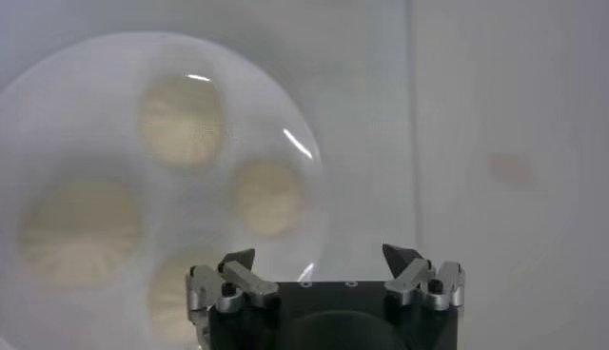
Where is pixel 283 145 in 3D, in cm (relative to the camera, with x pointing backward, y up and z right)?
(-36.6, 4.2, -2.8)

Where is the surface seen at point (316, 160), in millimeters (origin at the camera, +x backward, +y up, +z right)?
(-384, 25, 11)

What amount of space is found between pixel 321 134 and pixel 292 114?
6.1cm

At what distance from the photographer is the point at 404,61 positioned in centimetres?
52.6

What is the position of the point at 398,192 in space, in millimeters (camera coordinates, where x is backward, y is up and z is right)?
(-491, -18, 143)

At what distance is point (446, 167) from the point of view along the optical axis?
1.665ft

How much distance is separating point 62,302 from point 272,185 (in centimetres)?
21.2

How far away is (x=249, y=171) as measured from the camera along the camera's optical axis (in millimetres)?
346

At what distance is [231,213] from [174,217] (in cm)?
5.7

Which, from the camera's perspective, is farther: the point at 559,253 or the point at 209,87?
the point at 559,253

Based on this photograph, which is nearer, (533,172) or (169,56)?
(169,56)

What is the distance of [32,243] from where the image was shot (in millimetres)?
235

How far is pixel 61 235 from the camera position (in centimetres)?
24.6

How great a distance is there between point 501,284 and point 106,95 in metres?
0.53

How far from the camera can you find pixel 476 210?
469mm

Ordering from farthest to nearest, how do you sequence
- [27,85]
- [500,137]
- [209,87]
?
[500,137] → [209,87] → [27,85]

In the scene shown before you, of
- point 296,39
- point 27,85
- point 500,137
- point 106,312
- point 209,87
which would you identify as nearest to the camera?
point 27,85

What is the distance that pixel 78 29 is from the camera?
270 mm

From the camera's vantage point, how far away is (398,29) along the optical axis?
20.57 inches

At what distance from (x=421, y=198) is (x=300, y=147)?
0.26 m

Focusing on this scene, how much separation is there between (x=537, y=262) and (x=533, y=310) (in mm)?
64

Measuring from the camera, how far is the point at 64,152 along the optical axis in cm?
25.0

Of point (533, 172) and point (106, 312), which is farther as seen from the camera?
point (533, 172)
